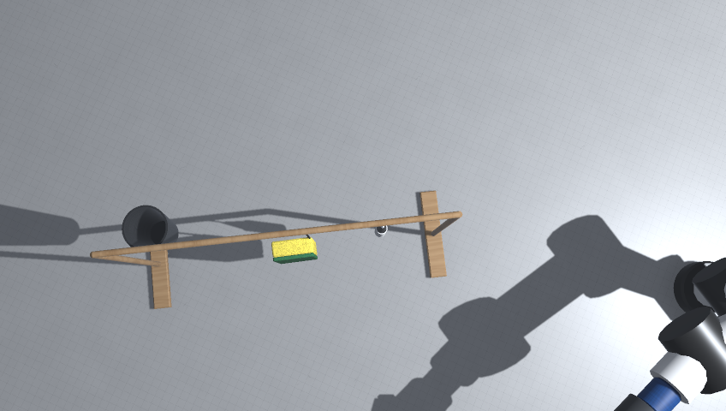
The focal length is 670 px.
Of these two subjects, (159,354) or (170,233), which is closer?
(170,233)

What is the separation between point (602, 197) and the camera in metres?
1.26

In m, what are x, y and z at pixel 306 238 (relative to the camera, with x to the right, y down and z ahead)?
(-0.088, 0.051, 1.036)

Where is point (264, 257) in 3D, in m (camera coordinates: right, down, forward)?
(-0.181, 0.096, 1.236)

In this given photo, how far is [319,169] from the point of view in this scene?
125.8 cm

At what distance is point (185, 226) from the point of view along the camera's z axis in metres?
1.24

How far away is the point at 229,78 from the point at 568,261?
0.73m

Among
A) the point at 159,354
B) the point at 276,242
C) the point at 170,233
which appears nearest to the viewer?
the point at 170,233

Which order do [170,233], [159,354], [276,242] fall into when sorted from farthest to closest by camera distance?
[159,354] > [276,242] > [170,233]

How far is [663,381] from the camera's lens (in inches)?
34.72

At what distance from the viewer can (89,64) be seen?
1.28m

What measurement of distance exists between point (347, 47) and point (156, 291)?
581 mm

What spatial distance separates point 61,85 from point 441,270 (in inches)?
31.49

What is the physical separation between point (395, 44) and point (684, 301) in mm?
712

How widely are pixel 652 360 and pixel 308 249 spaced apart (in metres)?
0.68

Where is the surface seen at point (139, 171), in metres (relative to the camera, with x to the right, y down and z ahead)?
(-0.418, -0.063, 1.254)

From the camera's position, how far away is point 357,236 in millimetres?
1243

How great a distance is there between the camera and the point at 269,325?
1220 mm

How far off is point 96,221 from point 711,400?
3.851 feet

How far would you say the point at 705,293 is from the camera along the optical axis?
1.14m

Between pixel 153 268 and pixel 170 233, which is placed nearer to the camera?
pixel 170 233

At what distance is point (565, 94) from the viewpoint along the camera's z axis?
1283 mm
